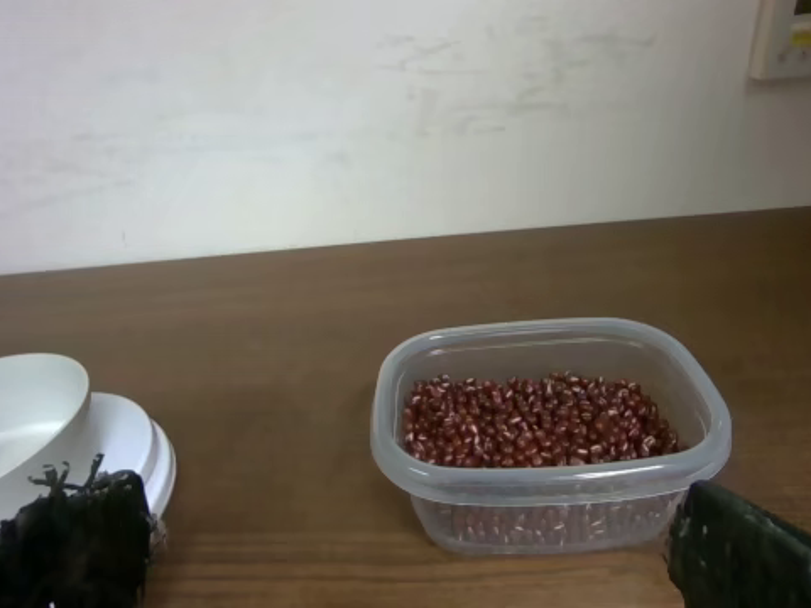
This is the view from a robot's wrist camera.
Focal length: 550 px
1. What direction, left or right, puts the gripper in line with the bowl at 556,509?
right
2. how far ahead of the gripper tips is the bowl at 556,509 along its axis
~0.106 m
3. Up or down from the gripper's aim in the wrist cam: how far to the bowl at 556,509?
down: 0.107 m
